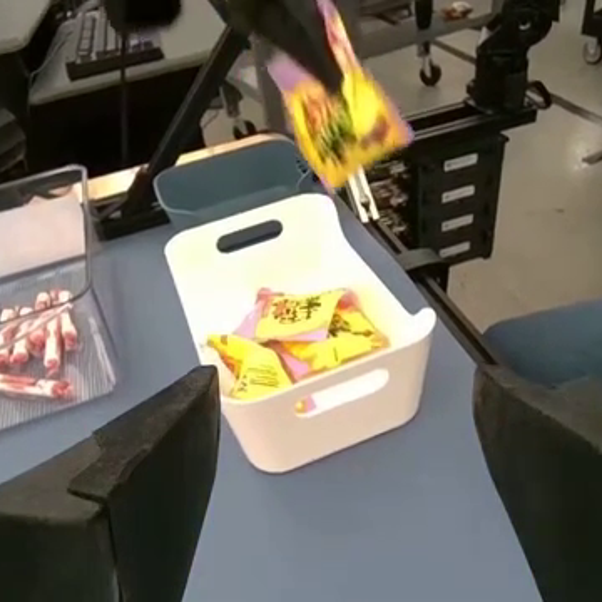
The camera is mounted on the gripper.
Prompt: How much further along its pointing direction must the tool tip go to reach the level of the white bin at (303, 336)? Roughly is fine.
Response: 28 centimetres

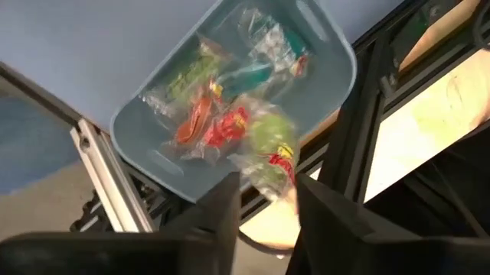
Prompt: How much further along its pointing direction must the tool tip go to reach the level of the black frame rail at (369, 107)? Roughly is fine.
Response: 6 centimetres

